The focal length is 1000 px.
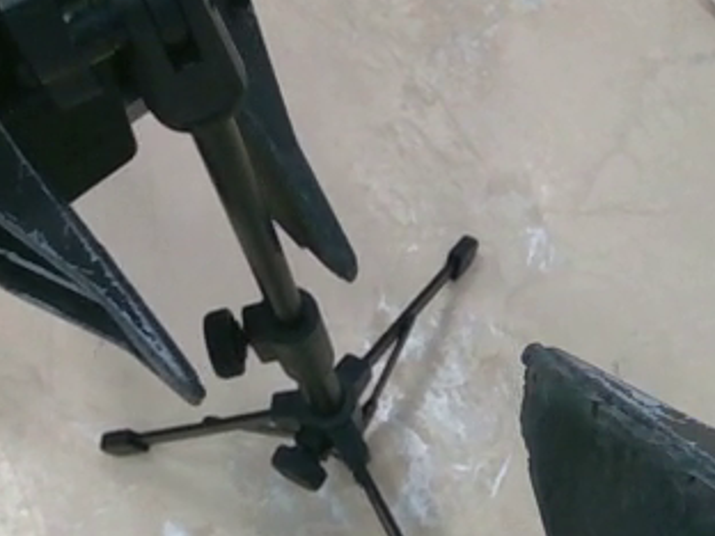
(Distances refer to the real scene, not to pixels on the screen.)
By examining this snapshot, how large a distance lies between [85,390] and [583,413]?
38.2 cm

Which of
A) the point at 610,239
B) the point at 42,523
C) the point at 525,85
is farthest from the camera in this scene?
the point at 525,85

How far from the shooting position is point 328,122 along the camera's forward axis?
522mm

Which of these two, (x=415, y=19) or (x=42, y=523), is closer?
(x=42, y=523)

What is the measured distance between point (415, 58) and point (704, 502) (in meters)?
0.46

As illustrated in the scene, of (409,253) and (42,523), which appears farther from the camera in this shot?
(409,253)

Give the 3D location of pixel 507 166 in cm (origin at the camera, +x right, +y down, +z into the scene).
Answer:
(7.2, -5.1, 49.8)

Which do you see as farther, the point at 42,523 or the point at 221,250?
the point at 221,250

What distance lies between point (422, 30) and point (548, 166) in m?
0.11

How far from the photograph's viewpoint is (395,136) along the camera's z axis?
0.51 metres

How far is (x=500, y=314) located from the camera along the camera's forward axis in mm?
464

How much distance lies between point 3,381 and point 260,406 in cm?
13.1

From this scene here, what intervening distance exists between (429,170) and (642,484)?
0.40 metres

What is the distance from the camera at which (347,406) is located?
379 millimetres

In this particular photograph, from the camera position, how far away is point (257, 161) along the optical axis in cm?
26.3

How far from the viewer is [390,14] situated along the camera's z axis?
548mm

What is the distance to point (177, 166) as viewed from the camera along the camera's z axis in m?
0.52

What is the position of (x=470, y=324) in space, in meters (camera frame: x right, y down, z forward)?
(0.050, 0.025, 0.464)

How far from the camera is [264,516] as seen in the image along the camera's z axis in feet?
1.43

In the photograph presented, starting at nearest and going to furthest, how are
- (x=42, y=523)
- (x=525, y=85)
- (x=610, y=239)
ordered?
(x=42, y=523) < (x=610, y=239) < (x=525, y=85)

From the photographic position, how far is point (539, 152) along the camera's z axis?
500 mm

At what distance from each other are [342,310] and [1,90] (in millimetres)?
252

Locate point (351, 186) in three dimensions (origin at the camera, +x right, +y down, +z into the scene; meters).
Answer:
(-0.004, -0.041, 0.503)
